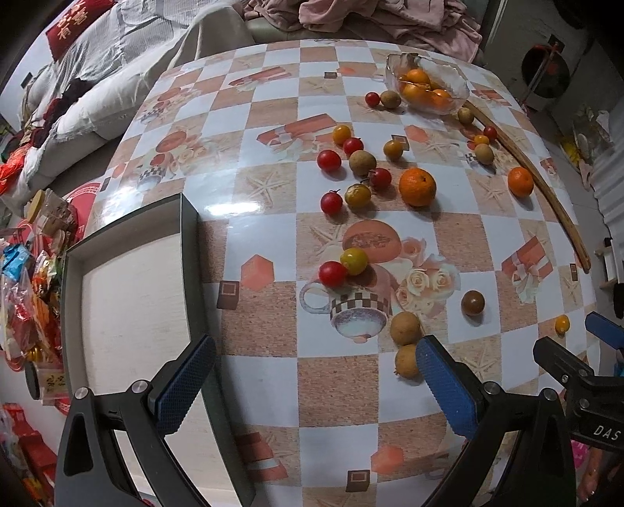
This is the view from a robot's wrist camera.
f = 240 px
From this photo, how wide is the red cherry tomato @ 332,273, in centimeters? approx. 2.1 centimeters
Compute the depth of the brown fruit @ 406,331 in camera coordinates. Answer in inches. approx. 6.5 inches
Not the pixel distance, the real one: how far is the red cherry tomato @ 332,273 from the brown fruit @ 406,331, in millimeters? approx. 72 millimeters
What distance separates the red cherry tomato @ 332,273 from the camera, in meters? approx. 0.184 meters
